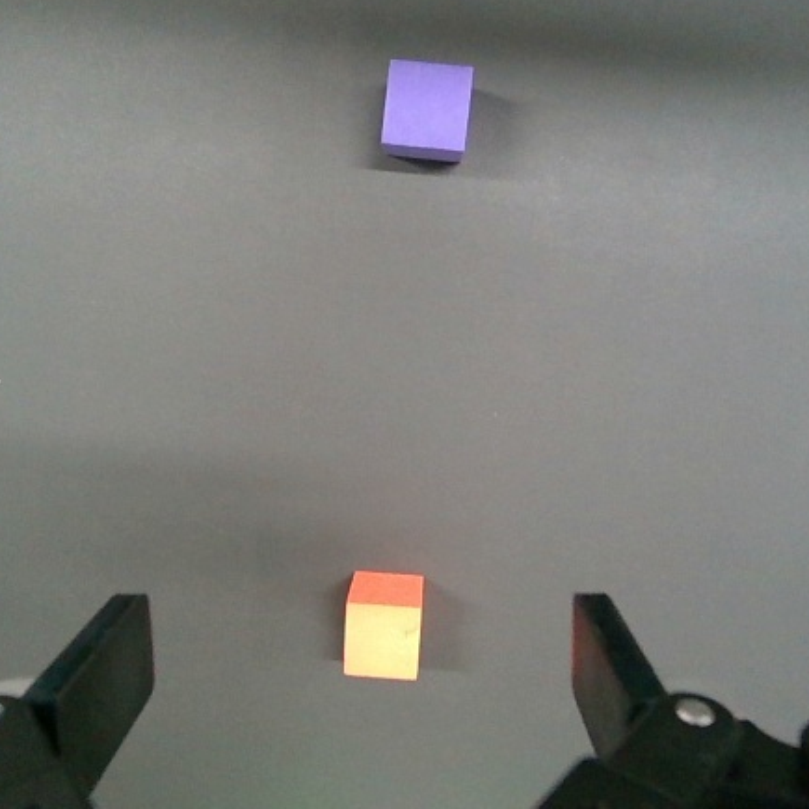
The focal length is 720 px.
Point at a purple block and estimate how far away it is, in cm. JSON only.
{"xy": [424, 116], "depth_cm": 52.0}
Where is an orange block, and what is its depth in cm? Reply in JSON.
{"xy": [384, 605], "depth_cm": 57.6}
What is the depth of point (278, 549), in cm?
63.2
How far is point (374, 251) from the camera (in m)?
0.593
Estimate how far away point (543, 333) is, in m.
0.595
